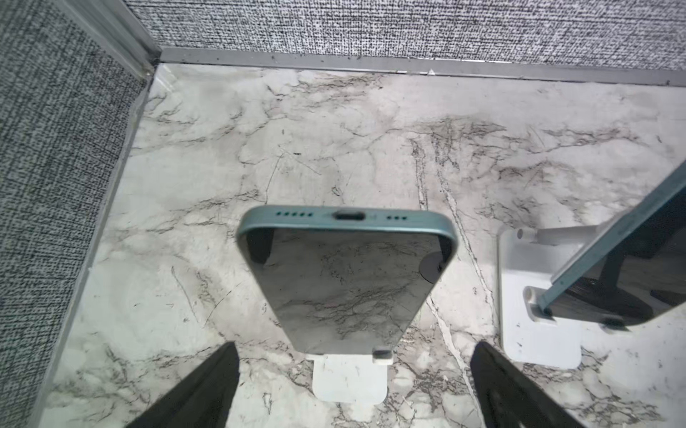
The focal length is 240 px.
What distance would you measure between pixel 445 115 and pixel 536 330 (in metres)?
0.218

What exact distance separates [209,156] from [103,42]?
0.212 metres

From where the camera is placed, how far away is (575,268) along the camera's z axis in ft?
0.497

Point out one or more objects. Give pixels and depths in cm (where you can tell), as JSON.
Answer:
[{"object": "teal-edged phone", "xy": [344, 281]}, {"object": "white phone stand", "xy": [348, 378], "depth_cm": 20.8}]

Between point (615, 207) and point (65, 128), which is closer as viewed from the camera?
point (615, 207)

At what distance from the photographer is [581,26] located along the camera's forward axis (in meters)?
0.270

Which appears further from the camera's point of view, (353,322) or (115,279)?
(115,279)

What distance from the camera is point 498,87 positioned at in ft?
0.914

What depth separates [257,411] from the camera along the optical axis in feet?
0.682

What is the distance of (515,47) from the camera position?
11.62 inches

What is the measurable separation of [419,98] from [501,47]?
12.8 cm

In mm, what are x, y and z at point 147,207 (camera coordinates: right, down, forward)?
(-219, -11, 258)

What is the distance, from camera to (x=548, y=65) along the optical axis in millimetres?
304

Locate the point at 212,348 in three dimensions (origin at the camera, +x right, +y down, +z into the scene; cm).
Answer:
(-12.8, 11.3, 22.1)

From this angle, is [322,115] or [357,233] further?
[322,115]

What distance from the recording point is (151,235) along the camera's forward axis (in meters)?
0.250

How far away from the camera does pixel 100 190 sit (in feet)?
1.026

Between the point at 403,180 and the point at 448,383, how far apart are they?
181 millimetres
